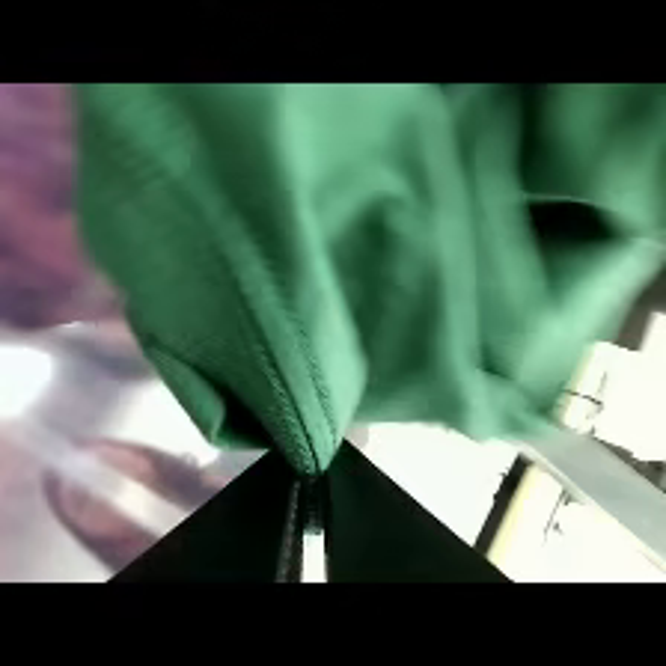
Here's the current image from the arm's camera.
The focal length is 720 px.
<question>Depth reading at the spot at (x=459, y=566)? Measure in cm. Digits only.</question>
<answer>10.6</answer>
<question>i need the depth for the spot at (x=179, y=512)
Measure in cm. Digits only.</question>
<answer>24.1</answer>
<question>camera to the spot at (x=420, y=512) distance pls
Measure in cm. Digits only.</question>
<answer>12.5</answer>
<question>Can you measure the spot at (x=179, y=512) to the spot at (x=420, y=512)? Measure in cm. Digits only.</question>
<answer>13.5</answer>
